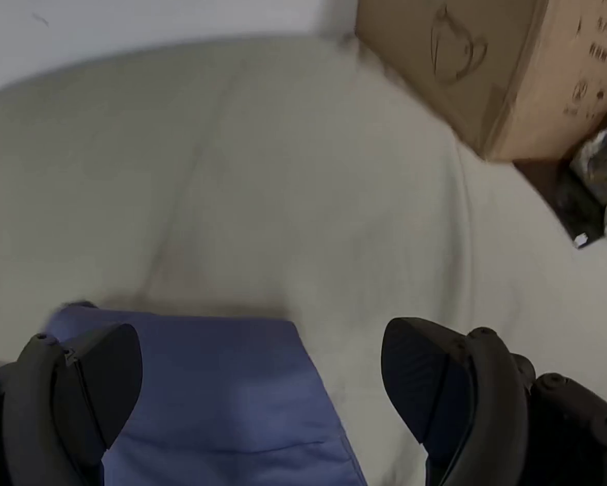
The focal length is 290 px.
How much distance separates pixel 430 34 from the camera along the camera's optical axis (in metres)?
0.382

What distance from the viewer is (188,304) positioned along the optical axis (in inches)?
8.17

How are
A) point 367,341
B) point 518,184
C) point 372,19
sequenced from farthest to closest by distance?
point 372,19 > point 518,184 > point 367,341

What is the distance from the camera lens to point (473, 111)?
1.130 feet

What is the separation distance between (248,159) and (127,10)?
667mm

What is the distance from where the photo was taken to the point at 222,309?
0.687ft

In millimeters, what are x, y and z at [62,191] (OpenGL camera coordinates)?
(-271, 47, -252)

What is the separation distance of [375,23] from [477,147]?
1.422 ft

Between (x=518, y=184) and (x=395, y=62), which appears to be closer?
(x=518, y=184)

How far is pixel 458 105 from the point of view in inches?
14.61

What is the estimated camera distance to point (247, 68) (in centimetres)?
44.8

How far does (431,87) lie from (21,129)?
0.725m

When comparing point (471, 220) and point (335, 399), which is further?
point (471, 220)

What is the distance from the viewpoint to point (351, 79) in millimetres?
448

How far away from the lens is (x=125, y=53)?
20.04 inches

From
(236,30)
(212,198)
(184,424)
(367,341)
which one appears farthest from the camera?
(236,30)

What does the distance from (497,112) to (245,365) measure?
1.290 feet

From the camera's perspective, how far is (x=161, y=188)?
269mm

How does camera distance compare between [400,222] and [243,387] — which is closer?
[243,387]

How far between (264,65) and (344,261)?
41.2 centimetres

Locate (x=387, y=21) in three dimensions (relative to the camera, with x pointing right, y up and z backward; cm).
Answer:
(20.2, 46.5, -49.7)

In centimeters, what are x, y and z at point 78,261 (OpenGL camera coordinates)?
(-19.8, -2.5, -21.1)

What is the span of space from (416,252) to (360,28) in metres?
0.688
